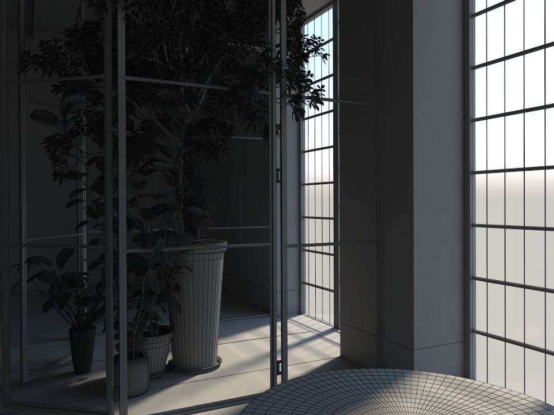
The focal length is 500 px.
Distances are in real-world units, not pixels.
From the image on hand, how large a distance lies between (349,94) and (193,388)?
9.34ft

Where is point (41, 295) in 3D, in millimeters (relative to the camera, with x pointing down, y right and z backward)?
(1383, -3696, -7801)

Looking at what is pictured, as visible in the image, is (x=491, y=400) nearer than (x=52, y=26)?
Yes

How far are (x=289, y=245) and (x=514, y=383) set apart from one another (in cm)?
194

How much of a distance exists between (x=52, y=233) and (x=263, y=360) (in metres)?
5.36

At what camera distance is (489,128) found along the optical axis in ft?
12.7

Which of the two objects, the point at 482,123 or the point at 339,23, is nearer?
the point at 482,123

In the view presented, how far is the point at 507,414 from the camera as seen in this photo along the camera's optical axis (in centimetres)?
251

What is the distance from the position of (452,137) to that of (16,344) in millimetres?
4652

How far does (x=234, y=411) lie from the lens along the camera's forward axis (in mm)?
3439

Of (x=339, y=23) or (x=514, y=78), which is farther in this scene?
(x=339, y=23)

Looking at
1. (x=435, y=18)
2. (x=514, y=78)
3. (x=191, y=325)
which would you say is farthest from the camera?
(x=191, y=325)

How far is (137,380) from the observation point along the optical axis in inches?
146

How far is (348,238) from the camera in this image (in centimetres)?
456

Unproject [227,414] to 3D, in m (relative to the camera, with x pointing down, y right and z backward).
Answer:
(1.41, -0.33, -3.39)

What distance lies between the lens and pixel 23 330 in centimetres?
383

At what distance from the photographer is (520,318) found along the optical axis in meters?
3.63

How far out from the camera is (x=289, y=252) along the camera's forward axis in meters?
6.40

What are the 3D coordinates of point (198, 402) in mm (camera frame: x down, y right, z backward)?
(1409, -569, -3594)

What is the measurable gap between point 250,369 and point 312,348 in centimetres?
85

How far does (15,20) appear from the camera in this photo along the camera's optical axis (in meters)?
7.80

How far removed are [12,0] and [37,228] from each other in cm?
350

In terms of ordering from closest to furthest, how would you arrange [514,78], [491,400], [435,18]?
[491,400] < [514,78] < [435,18]
